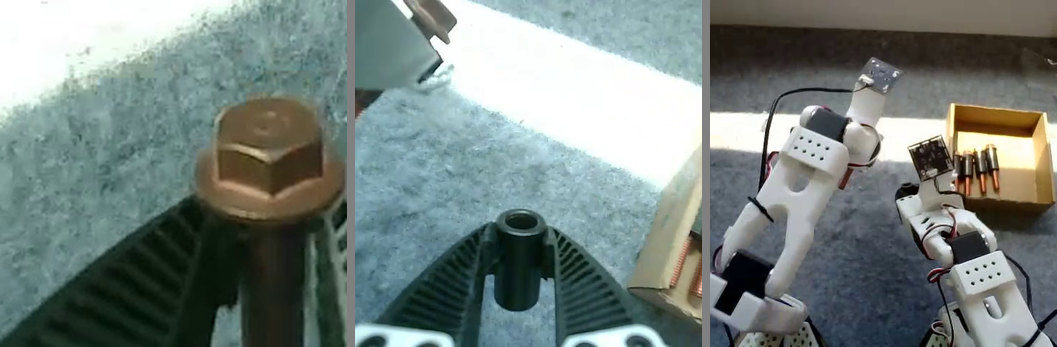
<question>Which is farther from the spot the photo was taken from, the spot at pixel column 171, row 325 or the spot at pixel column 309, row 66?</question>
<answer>It's the spot at pixel column 309, row 66.</answer>
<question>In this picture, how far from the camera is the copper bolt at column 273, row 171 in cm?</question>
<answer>Approximately 10.7 cm.</answer>
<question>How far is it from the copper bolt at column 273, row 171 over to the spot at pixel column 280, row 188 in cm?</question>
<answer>Straight line: 0.4 cm.</answer>
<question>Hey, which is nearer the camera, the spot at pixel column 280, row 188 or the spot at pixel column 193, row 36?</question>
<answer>The spot at pixel column 280, row 188 is nearer.</answer>
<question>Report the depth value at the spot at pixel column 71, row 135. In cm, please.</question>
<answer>It's roughly 22.6 cm from the lens.</answer>
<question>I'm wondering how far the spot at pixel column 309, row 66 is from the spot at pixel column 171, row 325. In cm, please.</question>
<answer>I'd say 12.4 cm.</answer>
